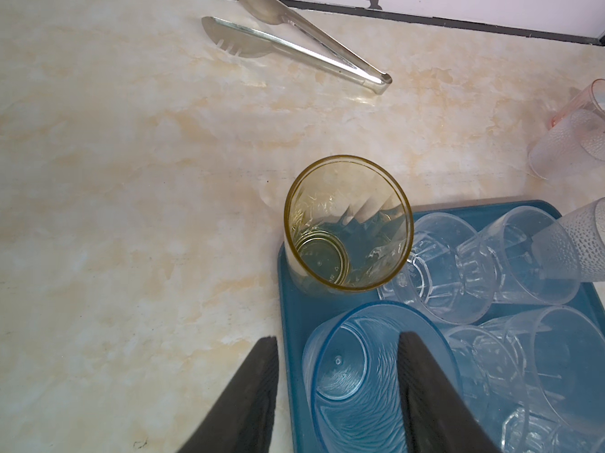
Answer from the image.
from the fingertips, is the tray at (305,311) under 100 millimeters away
No

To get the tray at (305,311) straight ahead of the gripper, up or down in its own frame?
Down

